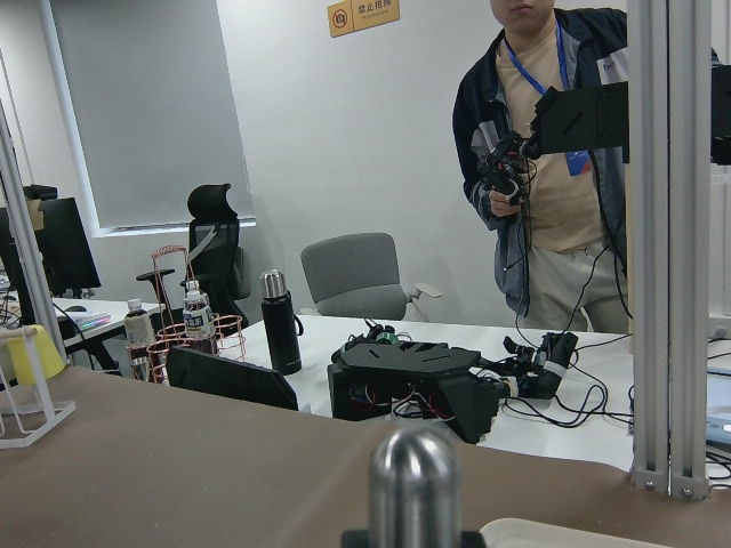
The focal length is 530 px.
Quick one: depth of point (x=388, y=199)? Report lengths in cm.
Depth: 276 centimetres.
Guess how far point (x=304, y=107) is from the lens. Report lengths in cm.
Maybe 286 centimetres.
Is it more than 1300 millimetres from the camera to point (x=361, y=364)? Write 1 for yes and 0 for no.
0
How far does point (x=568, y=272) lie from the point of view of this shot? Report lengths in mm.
Its depth is about 1487 millimetres.
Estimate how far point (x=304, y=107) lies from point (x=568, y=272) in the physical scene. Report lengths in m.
Close to 1.87 metres.
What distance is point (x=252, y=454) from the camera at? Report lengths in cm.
I'd estimate 72 centimetres.
